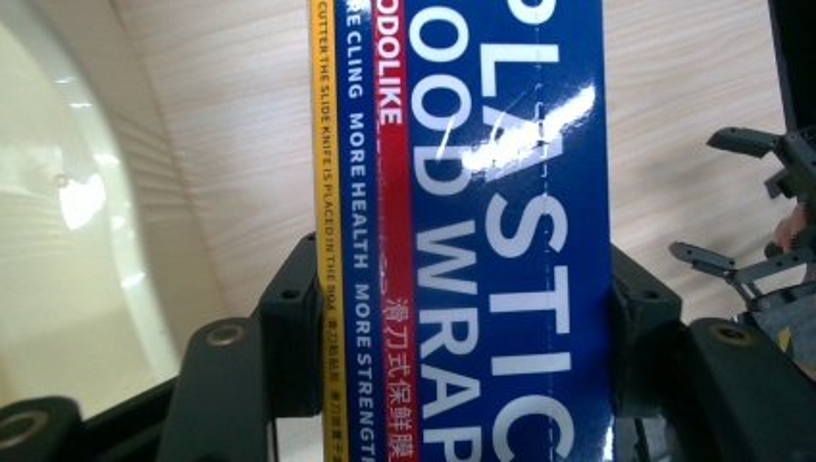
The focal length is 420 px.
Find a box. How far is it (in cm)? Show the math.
Pixel: (462, 187)
Endpoints: (318, 234), (607, 225)
Span in the image = √((607 - 318)² + (234 - 225)²) = 289 px
Real span ≈ 5.4 cm
Depth = focal length × real span / span in the image = 420 × 5.4 / 289 = 7.8 cm
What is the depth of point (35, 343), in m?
0.278
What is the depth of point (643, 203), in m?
0.388
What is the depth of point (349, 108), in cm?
7.6
